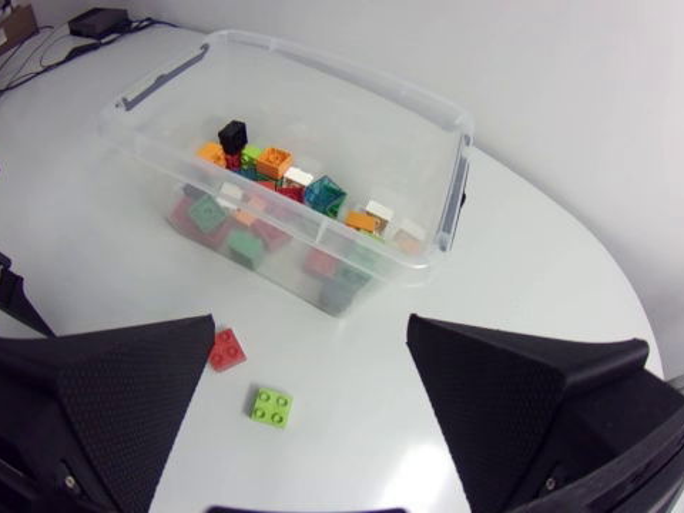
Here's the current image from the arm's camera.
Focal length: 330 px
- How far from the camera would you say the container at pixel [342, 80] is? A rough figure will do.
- 280 mm
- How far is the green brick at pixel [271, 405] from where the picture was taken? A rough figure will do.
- 263 mm
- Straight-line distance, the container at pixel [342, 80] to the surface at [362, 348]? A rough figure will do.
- 267 mm
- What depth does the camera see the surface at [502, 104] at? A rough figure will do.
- 453 mm
